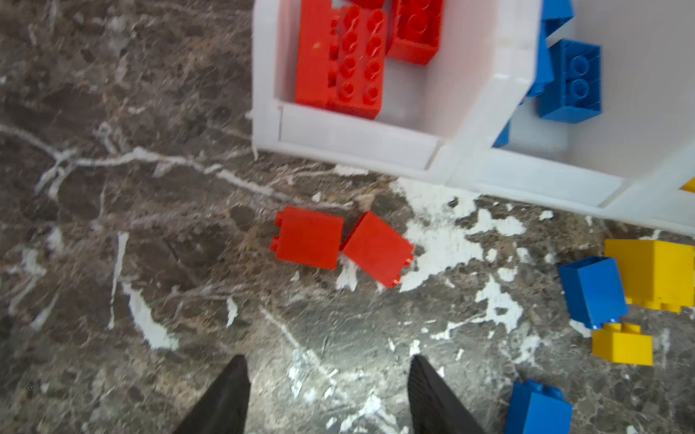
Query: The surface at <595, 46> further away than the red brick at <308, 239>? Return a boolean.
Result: True
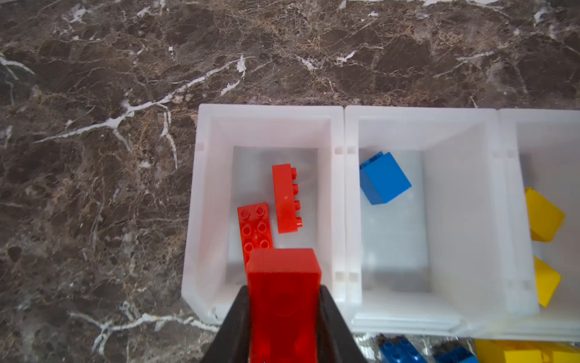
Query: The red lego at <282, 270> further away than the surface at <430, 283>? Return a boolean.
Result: False
